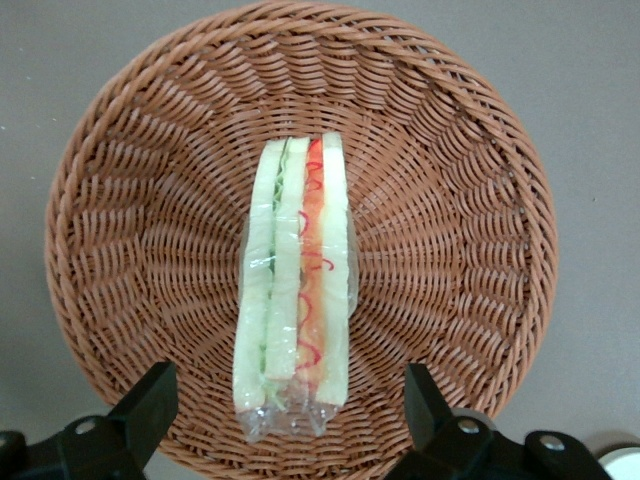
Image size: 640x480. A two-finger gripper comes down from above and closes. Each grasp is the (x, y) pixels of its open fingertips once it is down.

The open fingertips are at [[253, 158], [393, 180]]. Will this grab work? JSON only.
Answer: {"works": false, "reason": "slips"}

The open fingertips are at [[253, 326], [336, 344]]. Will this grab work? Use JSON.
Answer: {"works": false, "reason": "too_narrow"}

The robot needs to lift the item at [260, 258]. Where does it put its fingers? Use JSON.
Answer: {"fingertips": [[202, 327], [387, 294]]}

